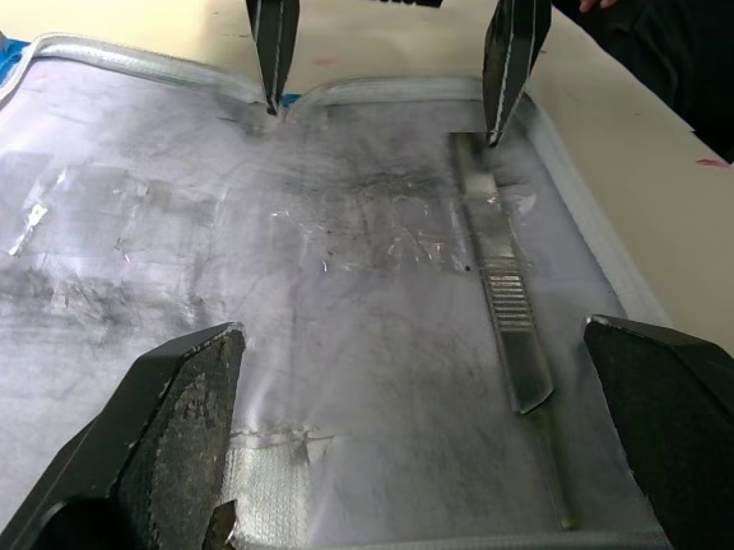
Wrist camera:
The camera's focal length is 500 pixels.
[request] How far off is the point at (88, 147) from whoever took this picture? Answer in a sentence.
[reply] The z-distance from the camera to the point at (88, 147) is 5.5 in.
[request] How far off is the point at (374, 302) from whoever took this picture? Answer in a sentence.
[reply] The z-distance from the camera to the point at (374, 302) is 4.3 in.
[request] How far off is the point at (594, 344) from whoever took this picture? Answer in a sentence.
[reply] The z-distance from the camera to the point at (594, 344) is 3.9 in.
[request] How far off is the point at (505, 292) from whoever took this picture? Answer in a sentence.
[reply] The z-distance from the camera to the point at (505, 292) is 4.4 in.
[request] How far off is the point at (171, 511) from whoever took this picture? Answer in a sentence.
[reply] The z-distance from the camera to the point at (171, 511) is 2.5 in.
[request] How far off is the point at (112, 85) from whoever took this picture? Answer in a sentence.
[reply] The z-distance from the camera to the point at (112, 85) is 6.5 in.
